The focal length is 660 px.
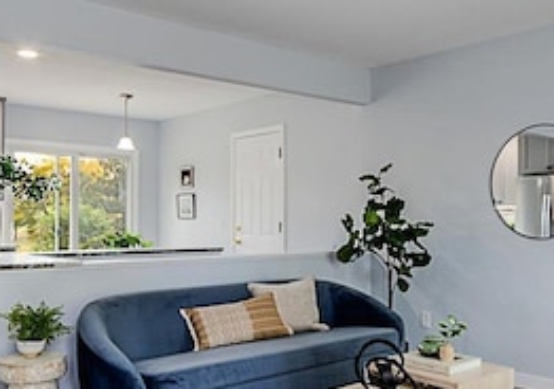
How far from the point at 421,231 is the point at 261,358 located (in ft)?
5.98

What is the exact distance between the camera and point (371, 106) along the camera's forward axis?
566cm

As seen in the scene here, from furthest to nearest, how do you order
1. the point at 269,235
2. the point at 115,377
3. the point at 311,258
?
the point at 269,235, the point at 311,258, the point at 115,377

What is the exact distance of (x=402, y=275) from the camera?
510 centimetres

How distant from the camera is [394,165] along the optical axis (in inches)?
214

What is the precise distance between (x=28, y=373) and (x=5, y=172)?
1459mm

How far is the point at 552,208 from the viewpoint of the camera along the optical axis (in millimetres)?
4251

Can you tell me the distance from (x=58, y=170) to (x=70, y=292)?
4.35m

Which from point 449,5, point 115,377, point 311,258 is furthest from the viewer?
point 311,258

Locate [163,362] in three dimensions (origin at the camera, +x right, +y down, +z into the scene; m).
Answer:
(-0.59, 0.90, 3.53)

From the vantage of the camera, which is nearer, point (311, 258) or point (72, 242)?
point (311, 258)

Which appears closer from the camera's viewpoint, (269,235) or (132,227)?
(269,235)

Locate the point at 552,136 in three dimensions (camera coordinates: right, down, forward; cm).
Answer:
(185, -38, 427)

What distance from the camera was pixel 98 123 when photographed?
828 cm

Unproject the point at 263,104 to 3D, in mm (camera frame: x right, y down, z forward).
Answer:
(-114, -907, 6914)

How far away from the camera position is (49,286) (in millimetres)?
3938

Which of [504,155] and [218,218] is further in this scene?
[218,218]

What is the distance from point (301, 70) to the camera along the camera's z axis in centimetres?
520

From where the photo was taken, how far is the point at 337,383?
3913 millimetres

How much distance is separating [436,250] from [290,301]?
4.53 ft

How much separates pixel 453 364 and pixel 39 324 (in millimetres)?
2093

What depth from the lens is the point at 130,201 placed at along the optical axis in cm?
860

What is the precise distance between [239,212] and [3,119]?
2633 mm
